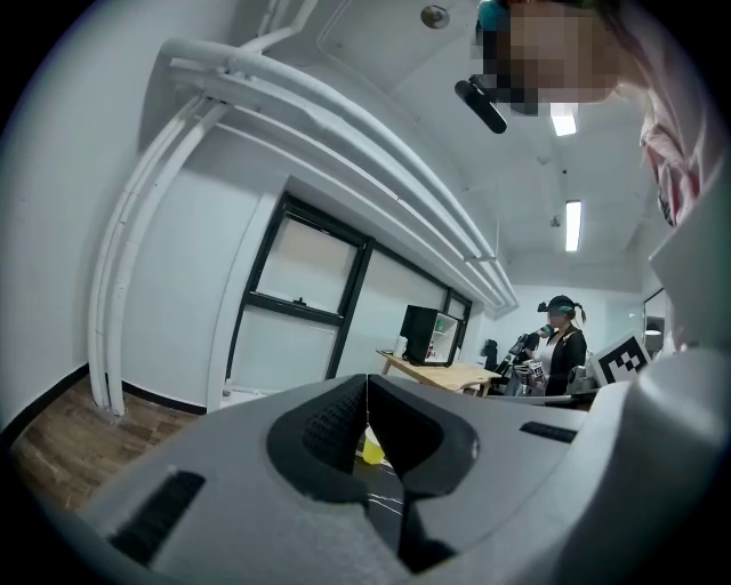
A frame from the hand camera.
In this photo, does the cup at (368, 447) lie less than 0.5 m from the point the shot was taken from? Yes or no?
Yes
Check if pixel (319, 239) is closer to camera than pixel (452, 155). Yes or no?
Yes
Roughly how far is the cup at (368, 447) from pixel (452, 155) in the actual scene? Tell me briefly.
Roughly 2.93 m in a straight line.
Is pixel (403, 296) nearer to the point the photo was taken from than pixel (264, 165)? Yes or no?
No
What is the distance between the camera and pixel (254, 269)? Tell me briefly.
Approximately 1.19 m.
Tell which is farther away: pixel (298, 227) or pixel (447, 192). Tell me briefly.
Probably pixel (298, 227).
